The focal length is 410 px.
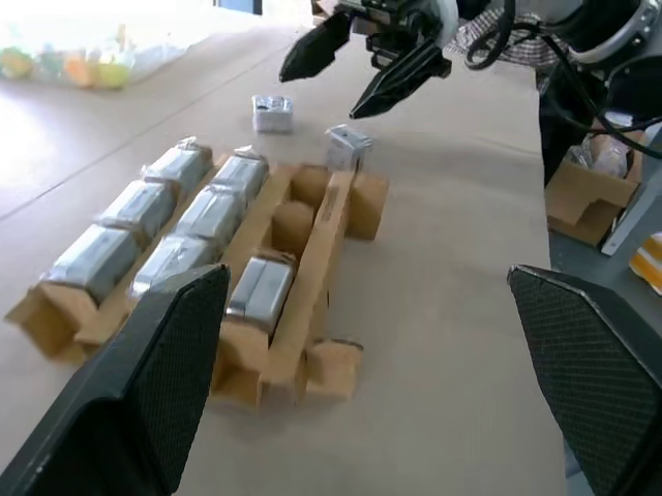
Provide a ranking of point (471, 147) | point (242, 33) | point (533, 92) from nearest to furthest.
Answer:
point (471, 147) < point (533, 92) < point (242, 33)

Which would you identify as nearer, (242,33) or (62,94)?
(62,94)

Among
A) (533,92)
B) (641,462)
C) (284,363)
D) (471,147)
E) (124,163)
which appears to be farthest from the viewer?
(533,92)

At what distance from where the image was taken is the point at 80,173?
0.33 meters

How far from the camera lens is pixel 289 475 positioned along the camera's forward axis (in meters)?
0.17

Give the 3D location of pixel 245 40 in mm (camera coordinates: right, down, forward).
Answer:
(-130, -322, 622)

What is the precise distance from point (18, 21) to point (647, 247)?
1665 mm

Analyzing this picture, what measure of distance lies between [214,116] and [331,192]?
213 millimetres

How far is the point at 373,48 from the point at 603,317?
300 millimetres

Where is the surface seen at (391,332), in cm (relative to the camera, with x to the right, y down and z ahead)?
(3.5, 4.7, 23.3)

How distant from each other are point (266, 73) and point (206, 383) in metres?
0.51

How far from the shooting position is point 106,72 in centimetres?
43.3

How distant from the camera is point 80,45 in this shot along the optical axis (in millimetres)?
410

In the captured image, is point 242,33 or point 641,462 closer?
point 641,462

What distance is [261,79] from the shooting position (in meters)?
0.51

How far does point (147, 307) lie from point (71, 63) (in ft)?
1.55

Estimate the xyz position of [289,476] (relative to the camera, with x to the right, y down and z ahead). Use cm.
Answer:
(-1.7, 9.5, 17.0)

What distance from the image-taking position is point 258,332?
183 millimetres

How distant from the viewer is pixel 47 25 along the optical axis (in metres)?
0.41

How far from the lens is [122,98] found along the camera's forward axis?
1.439 ft

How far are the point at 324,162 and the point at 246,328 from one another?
22.5cm

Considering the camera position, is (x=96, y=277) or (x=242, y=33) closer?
(x=96, y=277)

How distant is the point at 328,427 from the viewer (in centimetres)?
18.8
